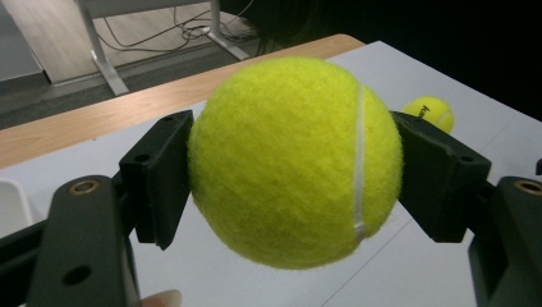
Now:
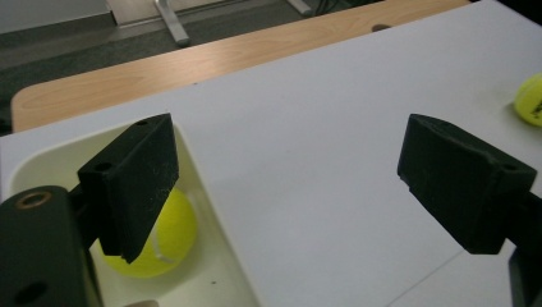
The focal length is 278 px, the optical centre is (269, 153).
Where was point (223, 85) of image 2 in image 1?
[125, 138]
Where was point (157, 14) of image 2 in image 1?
[96, 70]
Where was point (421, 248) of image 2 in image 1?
[317, 278]
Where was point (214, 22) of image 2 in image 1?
[155, 74]
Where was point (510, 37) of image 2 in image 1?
[397, 72]
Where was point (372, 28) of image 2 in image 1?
hidden
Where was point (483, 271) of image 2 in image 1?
[376, 291]
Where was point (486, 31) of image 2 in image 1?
[377, 67]
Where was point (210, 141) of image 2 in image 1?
hidden
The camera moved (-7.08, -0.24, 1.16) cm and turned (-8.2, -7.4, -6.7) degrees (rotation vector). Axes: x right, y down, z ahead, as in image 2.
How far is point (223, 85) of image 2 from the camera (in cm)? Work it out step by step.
Same point in image 1: (125, 138)
Lens distortion: small
Without the rotation = (125, 138) rotated by (8.2, 7.4, 6.7) degrees = (170, 85)
Shift in x = 170 − 223 = -53 px
Pixels from centre = 170 − 269 = -99 px
Depth = (focal length × move right − pixels from centre × move ahead) / shift = (278 × (-7.08) − (-99) × 1.16) / (-53) = (-1968.24 − (-114.84)) / (-53) = -1853.4 / (-53) = 35.0 cm
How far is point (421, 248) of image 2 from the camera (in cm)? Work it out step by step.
Same point in image 1: (317, 278)
Lens distortion: small
Without the rotation = (317, 278) rotated by (8.2, 7.4, 6.7) degrees = (339, 242)
Shift in x = 339 − 421 = -82 px
Pixels from centre = 339 − 269 = 70 px
Depth = (focal length × move right − pixels from centre × move ahead) / shift = (278 × (-7.08) − 70 × 1.16) / (-82) = (-1968.24 − 81.2) / (-82) = -2049.44 / (-82) = 25.0 cm
